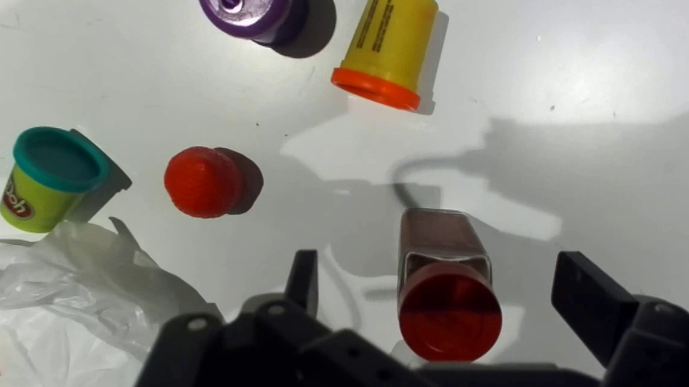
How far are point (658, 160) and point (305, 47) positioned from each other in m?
0.225

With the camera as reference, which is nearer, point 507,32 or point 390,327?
point 507,32

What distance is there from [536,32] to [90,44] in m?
0.274

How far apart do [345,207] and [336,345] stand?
20.5 cm

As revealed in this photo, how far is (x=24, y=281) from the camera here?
0.261 meters

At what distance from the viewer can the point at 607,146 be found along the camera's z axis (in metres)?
0.267

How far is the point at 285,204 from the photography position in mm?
300

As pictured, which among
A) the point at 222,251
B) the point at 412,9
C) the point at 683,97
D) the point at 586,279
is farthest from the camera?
the point at 222,251

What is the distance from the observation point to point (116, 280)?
0.284m

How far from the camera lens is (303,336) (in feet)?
0.337

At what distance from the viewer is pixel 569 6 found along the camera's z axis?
0.250m

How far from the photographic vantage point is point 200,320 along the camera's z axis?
107 mm

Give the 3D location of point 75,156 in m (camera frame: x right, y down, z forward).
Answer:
(-0.173, -0.024, 0.289)

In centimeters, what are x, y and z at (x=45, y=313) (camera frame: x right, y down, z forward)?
(-22.7, 9.1, 34.0)

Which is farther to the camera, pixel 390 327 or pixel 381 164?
pixel 390 327

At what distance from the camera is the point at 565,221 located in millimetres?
281

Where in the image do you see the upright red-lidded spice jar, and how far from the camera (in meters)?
(447, 286), 0.188 meters

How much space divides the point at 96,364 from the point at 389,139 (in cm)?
28.3
